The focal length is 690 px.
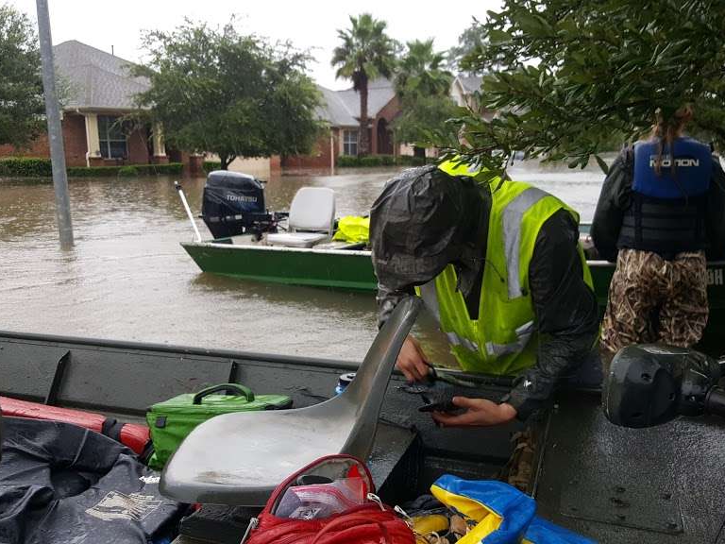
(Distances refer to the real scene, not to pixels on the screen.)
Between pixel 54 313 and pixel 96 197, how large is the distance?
14.6 m

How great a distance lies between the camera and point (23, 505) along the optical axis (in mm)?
2543

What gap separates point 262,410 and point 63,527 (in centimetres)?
81

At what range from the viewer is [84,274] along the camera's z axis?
1090 centimetres

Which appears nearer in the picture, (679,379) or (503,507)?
(679,379)

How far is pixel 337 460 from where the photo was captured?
1.84 meters

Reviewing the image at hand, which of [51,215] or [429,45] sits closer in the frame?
[51,215]

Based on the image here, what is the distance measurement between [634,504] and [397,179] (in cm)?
121

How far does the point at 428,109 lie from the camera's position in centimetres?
3671

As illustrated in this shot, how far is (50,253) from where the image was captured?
12626 millimetres

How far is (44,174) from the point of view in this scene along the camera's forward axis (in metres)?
29.3

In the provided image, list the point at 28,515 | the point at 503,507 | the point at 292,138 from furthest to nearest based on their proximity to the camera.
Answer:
the point at 292,138
the point at 28,515
the point at 503,507

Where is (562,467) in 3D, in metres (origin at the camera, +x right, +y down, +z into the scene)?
(0.61, 0.60, 2.13)

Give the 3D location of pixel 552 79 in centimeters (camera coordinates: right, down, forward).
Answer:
(46, -46, 166)

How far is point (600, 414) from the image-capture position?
94.8 inches

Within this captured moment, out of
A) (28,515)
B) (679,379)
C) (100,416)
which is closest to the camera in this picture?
(679,379)

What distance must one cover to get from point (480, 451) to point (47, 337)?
2473mm

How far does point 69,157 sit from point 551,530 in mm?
32689

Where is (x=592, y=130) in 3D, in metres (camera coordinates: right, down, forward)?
(0.56, -0.34, 1.69)

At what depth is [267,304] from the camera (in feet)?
28.0

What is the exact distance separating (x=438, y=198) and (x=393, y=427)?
34.7 inches

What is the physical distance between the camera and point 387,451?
7.69 ft

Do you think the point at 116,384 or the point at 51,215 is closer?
the point at 116,384
